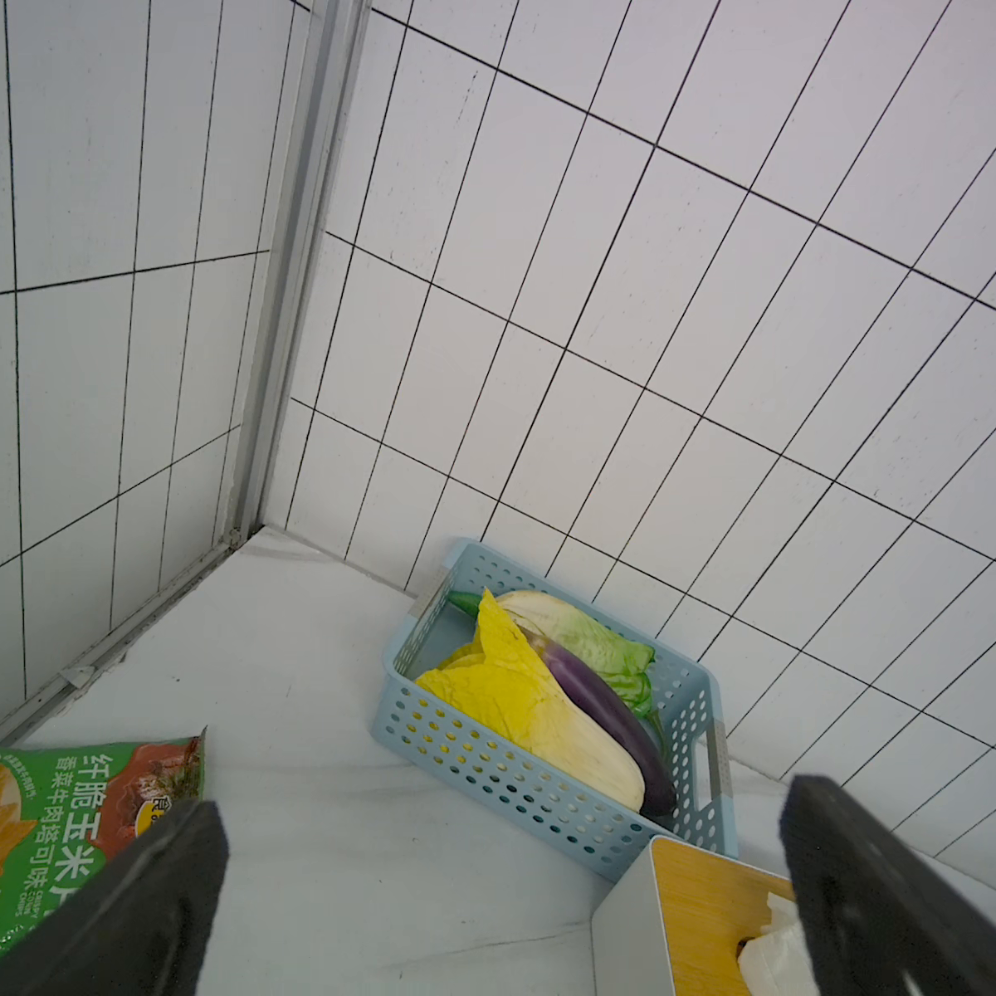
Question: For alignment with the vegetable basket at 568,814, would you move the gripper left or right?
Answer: right

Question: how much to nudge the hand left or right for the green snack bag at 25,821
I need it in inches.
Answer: left: 9.6 in

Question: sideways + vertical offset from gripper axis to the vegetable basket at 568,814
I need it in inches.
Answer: right: 2.9 in, down: 11.9 in

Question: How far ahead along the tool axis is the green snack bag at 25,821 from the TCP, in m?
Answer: 0.136 m

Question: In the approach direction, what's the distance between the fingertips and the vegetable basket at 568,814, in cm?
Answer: 21.6 cm

